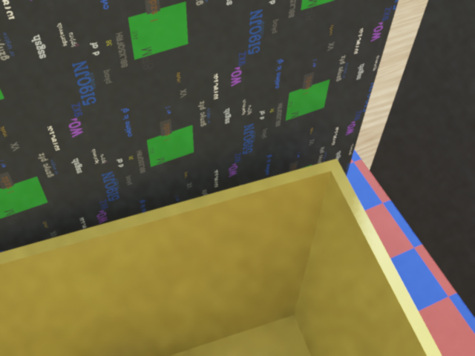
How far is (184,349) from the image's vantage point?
40.4 cm

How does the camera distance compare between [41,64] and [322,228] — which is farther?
[322,228]

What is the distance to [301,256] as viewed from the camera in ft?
1.14

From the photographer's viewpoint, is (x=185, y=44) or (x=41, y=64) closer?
(x=41, y=64)

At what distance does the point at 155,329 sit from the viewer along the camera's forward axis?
1.185 ft

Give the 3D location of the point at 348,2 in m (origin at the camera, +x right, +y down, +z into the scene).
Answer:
(0.042, -0.067, 0.244)

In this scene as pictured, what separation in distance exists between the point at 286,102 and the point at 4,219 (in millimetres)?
128

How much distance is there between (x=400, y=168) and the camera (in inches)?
37.58

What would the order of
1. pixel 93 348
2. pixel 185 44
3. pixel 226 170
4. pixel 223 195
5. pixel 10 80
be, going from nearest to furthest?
1. pixel 10 80
2. pixel 185 44
3. pixel 223 195
4. pixel 226 170
5. pixel 93 348

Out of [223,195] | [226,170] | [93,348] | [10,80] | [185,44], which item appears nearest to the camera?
[10,80]

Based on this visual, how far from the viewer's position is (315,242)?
0.33 meters

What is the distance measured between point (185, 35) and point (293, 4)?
0.04 m

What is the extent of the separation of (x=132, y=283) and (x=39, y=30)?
0.15 m

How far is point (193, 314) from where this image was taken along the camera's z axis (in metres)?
0.36

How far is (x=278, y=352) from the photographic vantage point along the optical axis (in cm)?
40.7

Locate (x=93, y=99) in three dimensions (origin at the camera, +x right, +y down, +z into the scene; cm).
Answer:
(-5.1, -2.8, 22.7)

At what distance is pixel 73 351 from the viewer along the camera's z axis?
0.35 metres

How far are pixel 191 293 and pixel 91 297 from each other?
57 mm

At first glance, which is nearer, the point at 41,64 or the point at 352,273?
the point at 41,64

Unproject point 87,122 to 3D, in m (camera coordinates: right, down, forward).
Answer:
(-0.055, -0.021, 0.235)

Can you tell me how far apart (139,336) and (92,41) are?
20.5 cm

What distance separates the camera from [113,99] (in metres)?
0.23

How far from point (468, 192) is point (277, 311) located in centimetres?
49.7
